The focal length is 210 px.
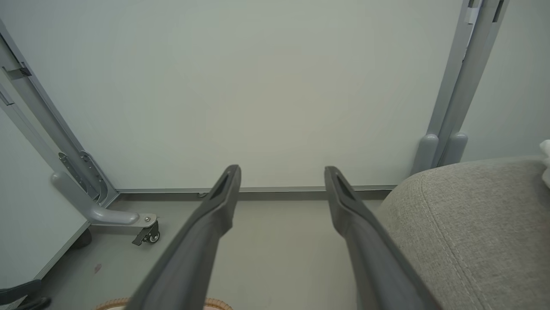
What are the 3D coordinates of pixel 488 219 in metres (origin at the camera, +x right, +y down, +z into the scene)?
(0.193, 0.059, 0.180)

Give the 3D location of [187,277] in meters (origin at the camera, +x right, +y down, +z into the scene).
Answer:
(-0.025, 0.036, 0.060)

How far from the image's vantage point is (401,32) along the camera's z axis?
15.00 inches

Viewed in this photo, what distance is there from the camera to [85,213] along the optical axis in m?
0.576

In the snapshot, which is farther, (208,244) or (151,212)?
(151,212)

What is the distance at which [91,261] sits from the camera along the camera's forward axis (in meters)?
0.581

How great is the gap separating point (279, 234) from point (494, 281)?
18.86 inches

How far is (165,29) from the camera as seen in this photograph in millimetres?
415

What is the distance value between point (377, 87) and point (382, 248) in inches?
17.77

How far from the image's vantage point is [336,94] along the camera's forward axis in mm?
458

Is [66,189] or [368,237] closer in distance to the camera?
[368,237]

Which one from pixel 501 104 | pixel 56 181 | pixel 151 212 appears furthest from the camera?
pixel 151 212

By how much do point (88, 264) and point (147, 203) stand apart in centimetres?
23.8

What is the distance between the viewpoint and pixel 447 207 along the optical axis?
0.686ft

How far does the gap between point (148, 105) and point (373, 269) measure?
591mm

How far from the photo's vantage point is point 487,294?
145 mm

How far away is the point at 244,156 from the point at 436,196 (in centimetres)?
43.8

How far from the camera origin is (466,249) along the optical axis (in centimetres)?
17.3

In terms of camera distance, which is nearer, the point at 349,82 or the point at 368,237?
the point at 368,237

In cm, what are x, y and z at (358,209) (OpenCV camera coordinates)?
(3.2, 2.1, 8.0)

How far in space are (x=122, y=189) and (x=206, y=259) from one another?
811mm

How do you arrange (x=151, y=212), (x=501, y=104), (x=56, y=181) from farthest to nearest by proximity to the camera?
1. (x=151, y=212)
2. (x=56, y=181)
3. (x=501, y=104)

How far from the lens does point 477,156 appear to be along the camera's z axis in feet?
1.654
